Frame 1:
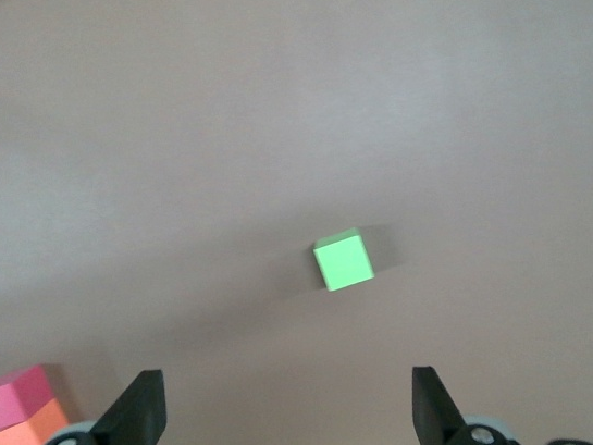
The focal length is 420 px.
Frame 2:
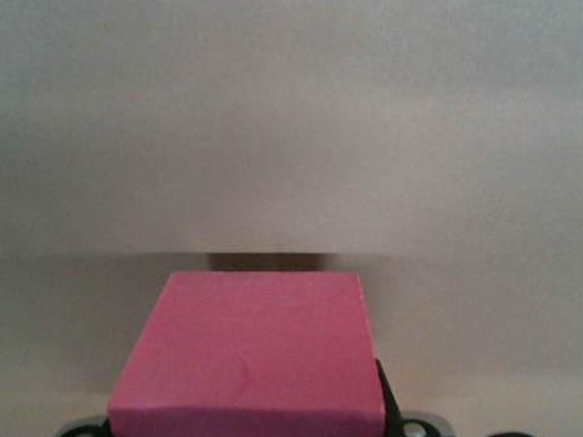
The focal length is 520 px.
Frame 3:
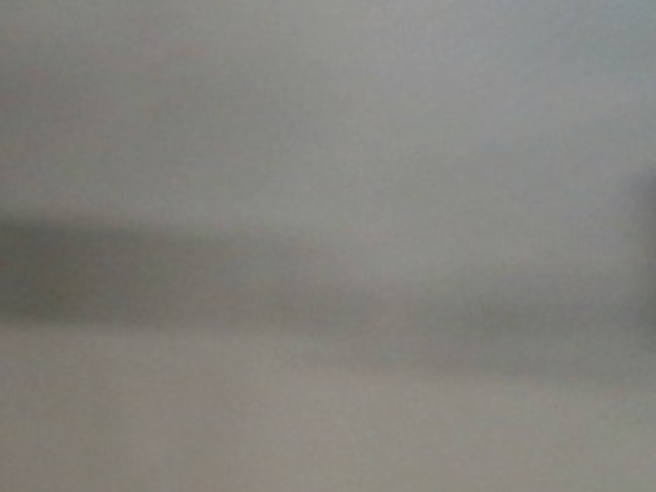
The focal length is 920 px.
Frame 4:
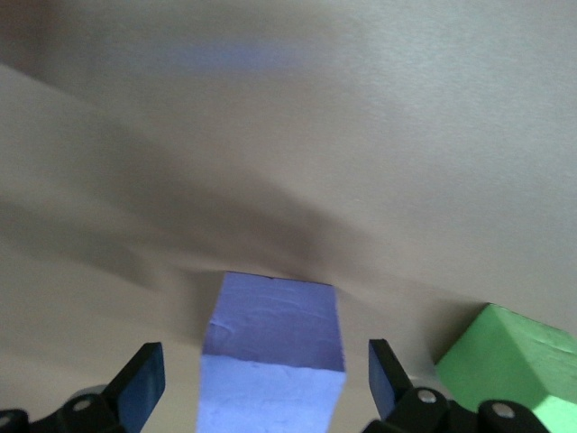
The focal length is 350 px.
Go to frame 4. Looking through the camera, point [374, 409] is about 9.4 inches away.
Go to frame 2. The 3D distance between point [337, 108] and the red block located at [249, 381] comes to 3.3 inches.
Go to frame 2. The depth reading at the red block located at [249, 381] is 4.8 inches.
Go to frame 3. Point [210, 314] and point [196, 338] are 0.4 inches apart.
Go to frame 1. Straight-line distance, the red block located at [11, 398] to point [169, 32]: 21.9 inches.
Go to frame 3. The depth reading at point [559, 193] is 10.5 inches.
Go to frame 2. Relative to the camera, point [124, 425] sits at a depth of 4.6 inches.
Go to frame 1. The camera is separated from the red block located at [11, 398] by 24.1 inches.
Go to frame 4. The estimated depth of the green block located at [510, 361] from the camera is 6.6 inches.
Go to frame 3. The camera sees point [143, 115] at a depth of 9.7 inches.
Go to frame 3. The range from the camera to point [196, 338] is 10.9 inches.
